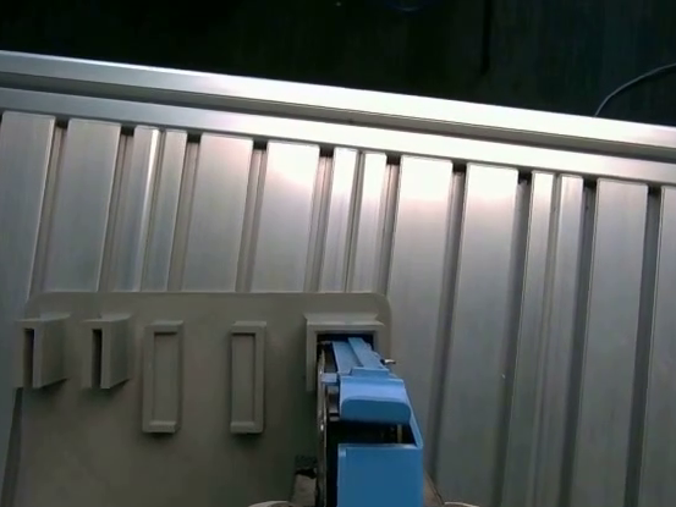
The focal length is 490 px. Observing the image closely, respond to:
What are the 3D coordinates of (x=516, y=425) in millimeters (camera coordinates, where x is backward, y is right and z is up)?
(-283, 104, -101)

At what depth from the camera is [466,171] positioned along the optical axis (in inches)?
11.39

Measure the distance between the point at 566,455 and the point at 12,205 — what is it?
0.355 metres

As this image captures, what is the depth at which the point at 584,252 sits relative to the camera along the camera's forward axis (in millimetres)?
291

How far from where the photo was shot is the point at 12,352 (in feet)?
0.886

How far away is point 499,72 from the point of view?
109.3 centimetres

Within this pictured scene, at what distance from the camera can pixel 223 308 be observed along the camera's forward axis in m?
0.269

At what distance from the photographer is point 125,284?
0.274 meters

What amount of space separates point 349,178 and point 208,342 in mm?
123

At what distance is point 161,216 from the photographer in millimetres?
278

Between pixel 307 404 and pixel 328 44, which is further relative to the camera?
pixel 328 44

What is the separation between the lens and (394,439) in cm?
11.3

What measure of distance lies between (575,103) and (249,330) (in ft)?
3.558

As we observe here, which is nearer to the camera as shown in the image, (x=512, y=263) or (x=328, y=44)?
(x=512, y=263)

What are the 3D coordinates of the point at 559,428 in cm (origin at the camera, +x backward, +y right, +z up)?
(-28.4, 13.0, -10.3)

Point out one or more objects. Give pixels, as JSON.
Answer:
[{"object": "pale cable", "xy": [655, 70]}]

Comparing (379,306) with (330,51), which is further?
(330,51)

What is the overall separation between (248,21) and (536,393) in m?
1.064
